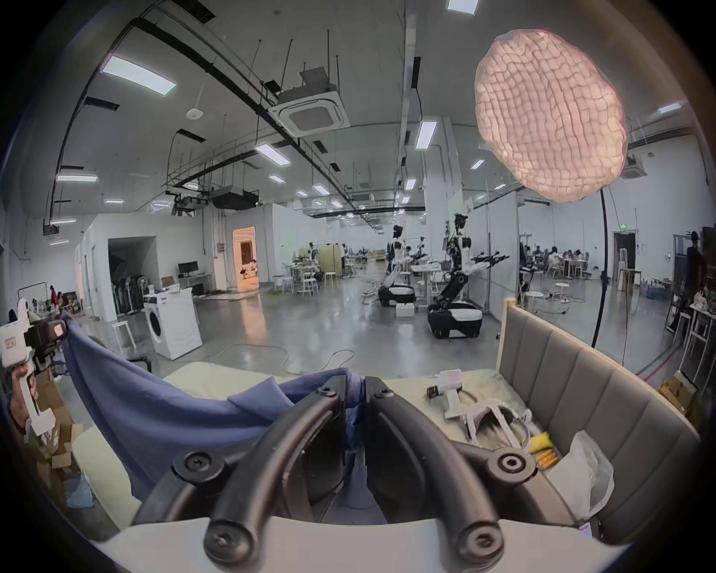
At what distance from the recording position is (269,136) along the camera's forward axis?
496.9cm

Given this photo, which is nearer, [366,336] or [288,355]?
[288,355]

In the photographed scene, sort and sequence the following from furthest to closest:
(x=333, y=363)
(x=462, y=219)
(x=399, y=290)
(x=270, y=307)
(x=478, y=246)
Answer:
(x=270, y=307) > (x=399, y=290) > (x=478, y=246) > (x=462, y=219) > (x=333, y=363)

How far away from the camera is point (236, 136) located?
189.93 inches

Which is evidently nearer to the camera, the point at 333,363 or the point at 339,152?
the point at 333,363

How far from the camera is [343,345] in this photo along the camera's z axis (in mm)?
2566

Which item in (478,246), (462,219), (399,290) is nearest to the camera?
(462,219)

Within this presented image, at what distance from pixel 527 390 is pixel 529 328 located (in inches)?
10.31

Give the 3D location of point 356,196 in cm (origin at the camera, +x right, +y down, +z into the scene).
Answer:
(-5.7, -358.2, 787.7)

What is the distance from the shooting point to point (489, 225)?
9.257 feet

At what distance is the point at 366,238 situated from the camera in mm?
7619

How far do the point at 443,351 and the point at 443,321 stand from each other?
0.40 m

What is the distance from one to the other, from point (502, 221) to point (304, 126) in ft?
11.02

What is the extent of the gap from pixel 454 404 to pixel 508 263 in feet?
7.84

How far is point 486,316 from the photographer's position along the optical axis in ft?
9.78

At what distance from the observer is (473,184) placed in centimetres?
726.4

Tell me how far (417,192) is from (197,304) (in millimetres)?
8290

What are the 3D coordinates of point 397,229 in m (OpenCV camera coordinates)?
(0.761, -1.118, 3.973)

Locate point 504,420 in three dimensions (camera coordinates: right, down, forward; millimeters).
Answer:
(493, 451, 508)

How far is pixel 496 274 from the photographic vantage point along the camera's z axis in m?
2.72

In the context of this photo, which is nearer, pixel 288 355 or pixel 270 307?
pixel 288 355

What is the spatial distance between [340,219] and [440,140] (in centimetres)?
443.4

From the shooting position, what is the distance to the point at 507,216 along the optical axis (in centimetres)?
218.2
